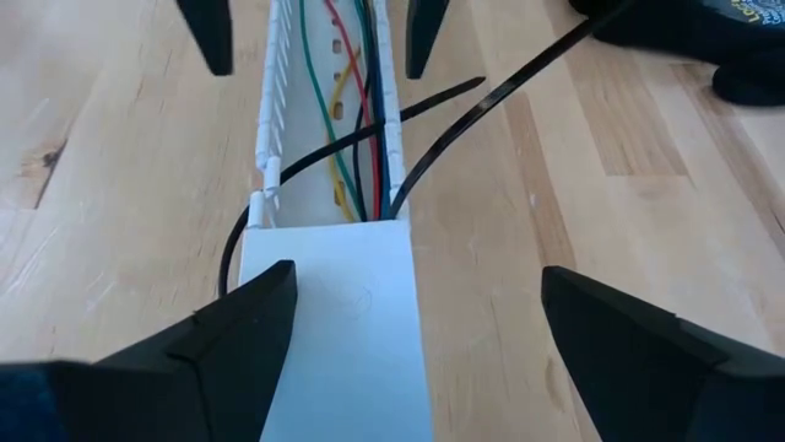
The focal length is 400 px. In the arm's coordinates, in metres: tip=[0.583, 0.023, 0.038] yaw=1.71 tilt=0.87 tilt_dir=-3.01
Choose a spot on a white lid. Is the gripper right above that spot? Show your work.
White lid: at (331, 321)
Where the gripper would land: (415, 332)
Gap right in the picture: about -0.024 m
Gap up in the picture: about -0.012 m (measured parallel to the ground, though from here the point appears above the landing spot)
Picture right, in the arm's axes = (cos(yaw), sin(yaw)) = (cos(1.71), sin(1.71)) = (-0.139, 0.990)
Picture up, in the arm's axes = (-sin(yaw), cos(yaw)) = (-0.990, -0.139)
Move = gap right * picture right + gap up * picture up = -0.024 * (-0.139, 0.990) + (-0.012) * (-0.990, -0.139) = (0.015, -0.022) m
Goal = tip + move = (0.583, 0.023) + (0.015, -0.022) = (0.598, 0.001) m
Distance to move = sqrt(0.015^2 + (-0.022)^2) = 0.027 m
Lined up (within 0.02 m)? 0.027 >= 0.02, so no
